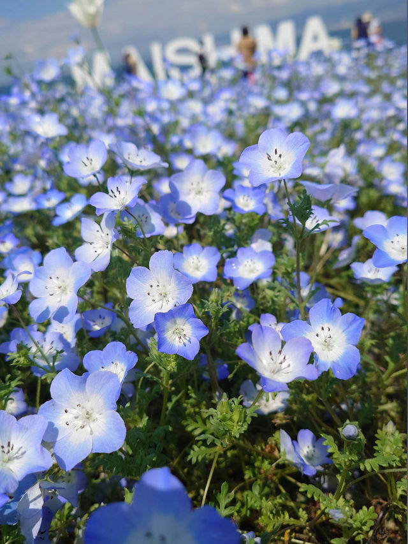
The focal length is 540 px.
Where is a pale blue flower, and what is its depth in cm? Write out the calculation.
Location: (83, 416)
Edge pixels: (70, 469), (92, 372)
Apparent span = √((92 − 70)² + (469 − 372)²) = 99 px
Real span ≈ 2.9 cm
Distance = focal length × real span ÷ apparent span = 540 × 2.9 ÷ 99 = 15.8 cm
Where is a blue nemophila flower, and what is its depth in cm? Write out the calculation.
Location: (159, 516)
Edge pixels: (90, 515), (234, 525)
Apparent span = √((234 − 90)² + (525 − 515)²) = 144 px
Real span ≈ 3.2 cm
Distance = focal length × real span ÷ apparent span = 540 × 3.2 ÷ 144 = 12.0 cm
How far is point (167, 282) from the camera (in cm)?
17.2
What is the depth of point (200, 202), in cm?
22.6
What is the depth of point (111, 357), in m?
0.176
